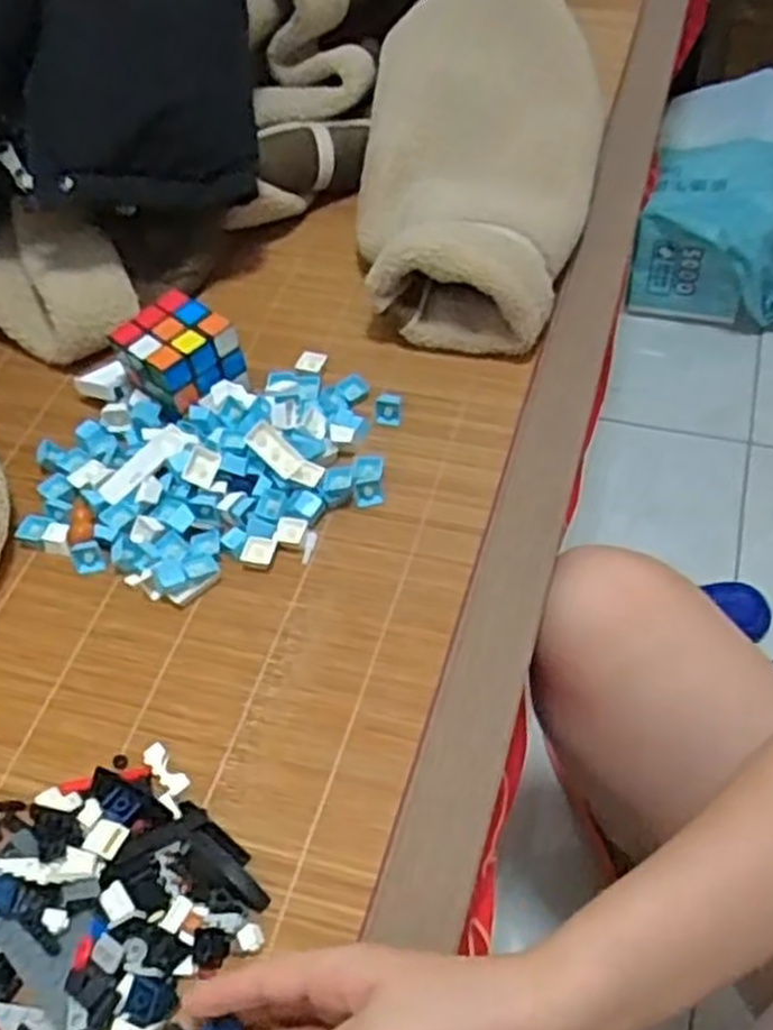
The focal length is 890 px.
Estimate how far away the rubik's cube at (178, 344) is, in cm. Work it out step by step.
Opposite edges: (134, 383), (232, 324)
True span ≈ 7.7 cm
Apparent span = √((232 - 134)² + (383 - 324)²) = 114 px
Depth = focal length · true span / apparent span = 890 · 7.7 / 114 = 60.1 cm
